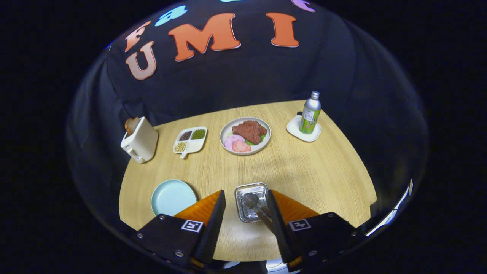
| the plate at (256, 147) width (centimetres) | 21 |
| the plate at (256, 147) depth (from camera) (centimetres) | 46 |
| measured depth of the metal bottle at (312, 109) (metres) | 0.37 |
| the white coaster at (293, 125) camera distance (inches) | 20 |
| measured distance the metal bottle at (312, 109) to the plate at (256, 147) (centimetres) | 26 |
